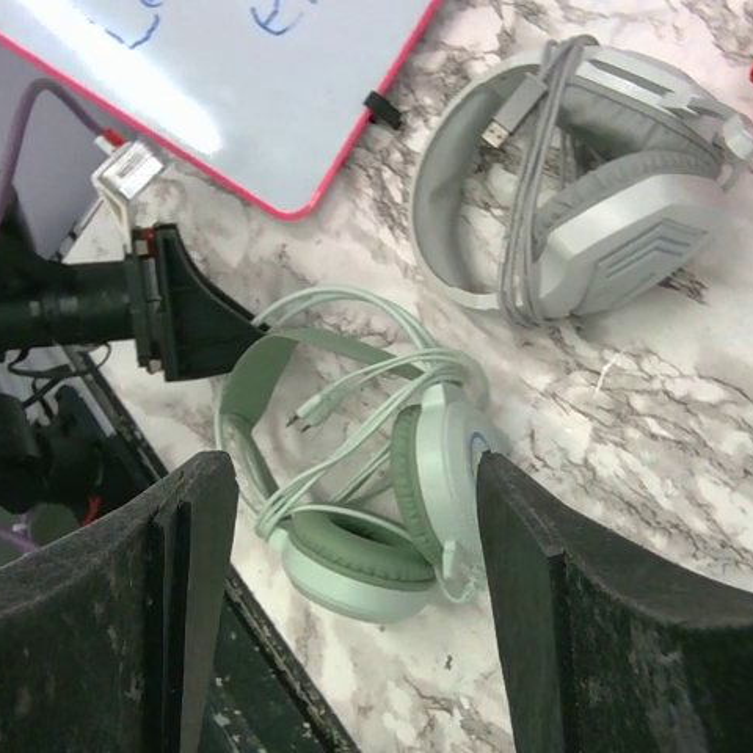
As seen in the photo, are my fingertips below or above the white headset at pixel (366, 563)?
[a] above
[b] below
a

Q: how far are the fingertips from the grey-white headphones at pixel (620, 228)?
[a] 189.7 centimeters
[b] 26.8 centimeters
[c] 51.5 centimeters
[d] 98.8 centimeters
b

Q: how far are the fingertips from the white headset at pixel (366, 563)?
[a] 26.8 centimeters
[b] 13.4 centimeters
a

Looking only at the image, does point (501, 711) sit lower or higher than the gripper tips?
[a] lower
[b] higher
a

